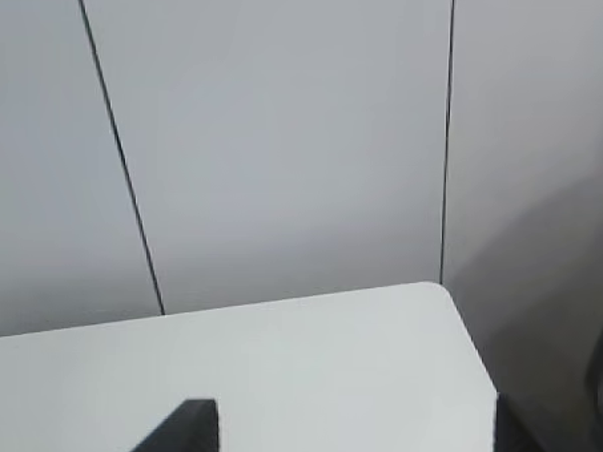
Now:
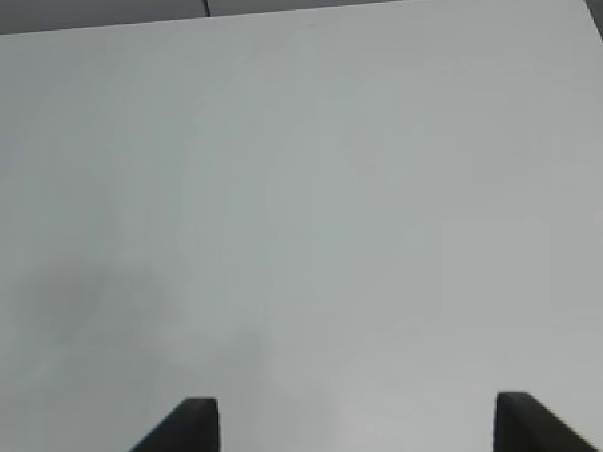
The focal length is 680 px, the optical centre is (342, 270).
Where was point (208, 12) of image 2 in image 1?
[163, 312]
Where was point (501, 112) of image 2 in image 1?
[392, 382]
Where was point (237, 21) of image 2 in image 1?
[189, 323]
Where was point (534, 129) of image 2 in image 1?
[417, 394]
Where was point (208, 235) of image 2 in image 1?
out of view
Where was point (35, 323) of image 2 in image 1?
out of view
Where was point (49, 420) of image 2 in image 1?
out of view
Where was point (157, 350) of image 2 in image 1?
out of view
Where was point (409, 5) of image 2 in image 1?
[318, 301]
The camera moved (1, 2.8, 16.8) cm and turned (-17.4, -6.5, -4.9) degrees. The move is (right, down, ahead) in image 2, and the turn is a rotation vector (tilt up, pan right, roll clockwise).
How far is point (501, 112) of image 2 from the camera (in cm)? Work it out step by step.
Match in image 1: (392, 382)
Lens distortion: small
With the camera's turn undone = (392, 382) rotated by (17.4, 6.5, 4.9) degrees = (470, 181)
Disparity in y = 181 - 112 = 69 px
Pixels from centre = 181 - 270 = -89 px
Depth = (focal length · move down - pixels from centre · move ahead) / disparity = (680 · 2.8 - (-89) · 16.8) / 69 = (1904 - (-1495.2)) / 69 = 3399.2 / 69 = 49.3 cm
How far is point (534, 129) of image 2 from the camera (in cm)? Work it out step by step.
Match in image 1: (417, 394)
Lens distortion: small
With the camera's turn undone = (417, 394) rotated by (17.4, 6.5, 4.9) degrees = (494, 195)
Disparity in y = 195 - 129 = 66 px
Pixels from centre = 195 - 270 = -75 px
Depth = (focal length · move down - pixels from centre · move ahead) / disparity = (680 · 2.8 - (-75) · 16.8) / 66 = (1904 - (-1260)) / 66 = 3164 / 66 = 47.9 cm
